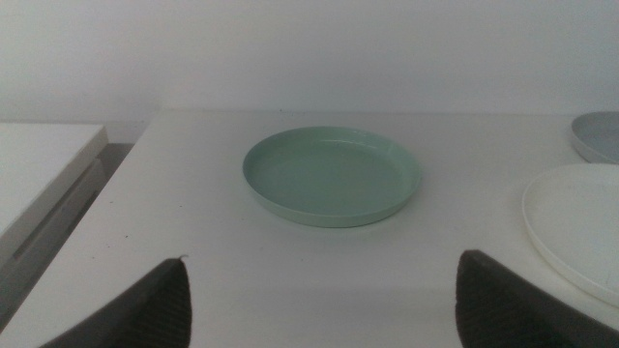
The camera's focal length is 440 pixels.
the white bowl located at (581, 227) lateral displacement from the gripper axis - 24.8 centimetres to the right
the mint green bowl located at (332, 176) sideways correction - 2.2 centimetres to the right
forward distance from the jaw tips along the approach axis to the mint green bowl located at (332, 176) - 34.4 centimetres
the white bowl located at (581, 227) depth from viewpoint - 40.6 centimetres
